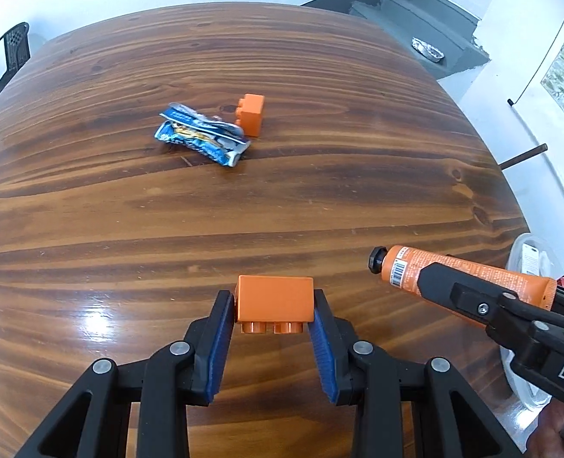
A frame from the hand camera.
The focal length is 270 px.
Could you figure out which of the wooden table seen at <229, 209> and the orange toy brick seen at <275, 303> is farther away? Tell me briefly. It would be the wooden table.
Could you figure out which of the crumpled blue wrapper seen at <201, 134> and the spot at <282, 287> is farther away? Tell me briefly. It would be the crumpled blue wrapper seen at <201, 134>.
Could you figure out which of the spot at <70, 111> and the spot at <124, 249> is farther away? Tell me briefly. It would be the spot at <70, 111>.
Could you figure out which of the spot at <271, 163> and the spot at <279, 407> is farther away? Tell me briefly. It would be the spot at <271, 163>.
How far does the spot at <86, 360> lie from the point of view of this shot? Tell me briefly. It's 0.134 m away.
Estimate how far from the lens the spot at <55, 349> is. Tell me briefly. Roughly 0.130 m.
